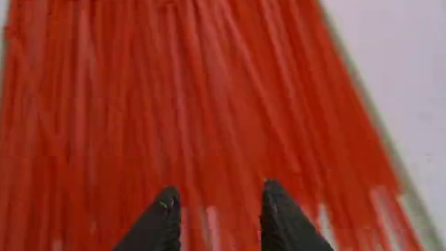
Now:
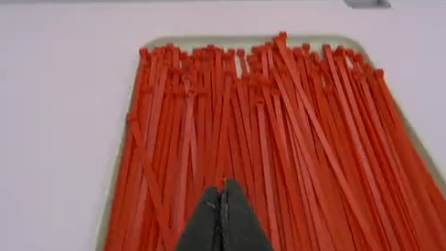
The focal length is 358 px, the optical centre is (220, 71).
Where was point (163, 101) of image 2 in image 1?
[49, 8]
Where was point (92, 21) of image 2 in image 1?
out of view
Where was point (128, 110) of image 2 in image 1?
[4, 22]
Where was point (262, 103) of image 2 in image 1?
[172, 3]
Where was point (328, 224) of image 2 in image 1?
[244, 133]
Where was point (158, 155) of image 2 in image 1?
[48, 75]
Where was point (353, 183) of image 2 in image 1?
[270, 86]
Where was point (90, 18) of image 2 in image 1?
out of view
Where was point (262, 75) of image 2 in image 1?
out of view
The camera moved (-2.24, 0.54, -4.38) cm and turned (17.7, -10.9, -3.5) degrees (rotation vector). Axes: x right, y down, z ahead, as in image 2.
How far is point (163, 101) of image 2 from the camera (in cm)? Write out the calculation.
Same point in image 1: (49, 8)
Lens distortion: small
With the camera's turn undone = (49, 8) rotated by (-17.7, 10.9, 3.5) degrees = (129, 113)
Parallax in x = 129 - 163 = -34 px
Pixels from centre = 129 - 220 = -91 px
Depth = (focal length · move right - pixels from centre · move ahead) / parallax = (358 · (-2.24) - (-91) · (-4.38)) / (-34) = (-801.92 - 398.58) / (-34) = -1200.5 / (-34) = 35.3 cm
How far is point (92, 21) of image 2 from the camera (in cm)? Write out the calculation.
Same point in image 1: out of view, so can't triangulate
Depth by eye ≈ 49.1 cm
